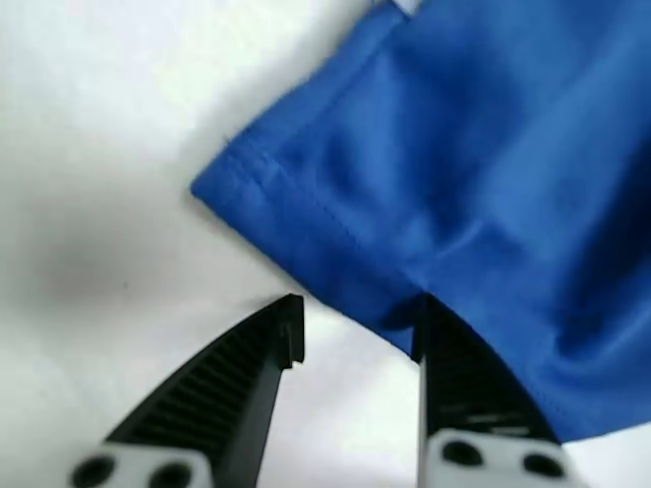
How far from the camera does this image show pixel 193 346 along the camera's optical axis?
0.13 metres

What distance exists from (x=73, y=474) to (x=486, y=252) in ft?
0.34

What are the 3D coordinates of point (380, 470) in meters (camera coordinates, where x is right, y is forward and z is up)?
(0.024, 0.168, -0.084)

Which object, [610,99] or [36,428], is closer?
[610,99]

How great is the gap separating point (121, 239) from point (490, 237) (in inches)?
3.69

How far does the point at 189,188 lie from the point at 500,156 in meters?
0.07

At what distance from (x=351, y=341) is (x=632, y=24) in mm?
102

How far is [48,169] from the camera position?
0.343 ft

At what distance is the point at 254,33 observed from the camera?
0.302ft

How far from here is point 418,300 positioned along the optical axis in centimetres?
12.7

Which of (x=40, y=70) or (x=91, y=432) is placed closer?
(x=40, y=70)

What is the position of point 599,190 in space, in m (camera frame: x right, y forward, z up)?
(0.073, 0.120, 0.012)

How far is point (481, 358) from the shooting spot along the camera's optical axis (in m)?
0.10

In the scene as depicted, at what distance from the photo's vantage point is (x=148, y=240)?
0.12 m

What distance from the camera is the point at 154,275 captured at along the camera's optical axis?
121mm

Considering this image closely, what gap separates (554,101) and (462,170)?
2.5cm

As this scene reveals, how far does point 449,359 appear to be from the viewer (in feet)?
0.33

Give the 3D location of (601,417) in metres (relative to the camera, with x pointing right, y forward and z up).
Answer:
(0.093, 0.150, -0.058)

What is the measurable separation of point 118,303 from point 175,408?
1.84 inches

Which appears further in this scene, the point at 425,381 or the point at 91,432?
the point at 91,432

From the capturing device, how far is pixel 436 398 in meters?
0.09
